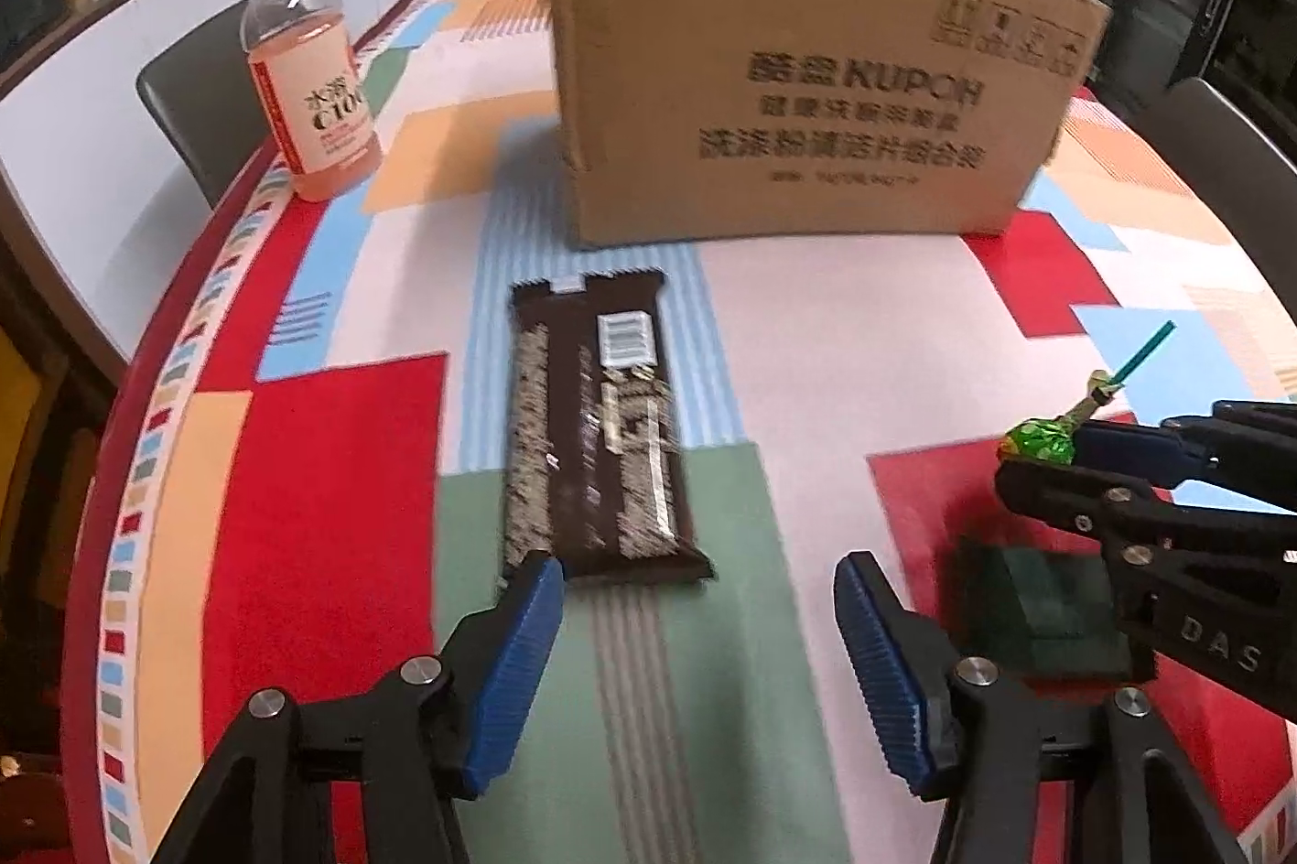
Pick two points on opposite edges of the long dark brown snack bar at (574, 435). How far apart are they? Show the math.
True size ≈ 5.5 cm
Edges: (507, 443), (675, 425)
Size in the image = sqrt((675 - 507)^2 + (443 - 425)^2) = 169 px
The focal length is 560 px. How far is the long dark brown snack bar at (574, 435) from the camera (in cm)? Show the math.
Distance from the camera = focal length * true size / size in the image = 560 * 5.5 / 169 = 18.2 cm
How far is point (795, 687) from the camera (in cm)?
15.0
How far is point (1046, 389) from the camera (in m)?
0.22
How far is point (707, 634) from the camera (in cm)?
15.8
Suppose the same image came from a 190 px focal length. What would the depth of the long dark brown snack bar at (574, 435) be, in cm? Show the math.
Distance from the camera = focal length * true size / size in the image = 190 * 5.5 / 169 = 6.2 cm
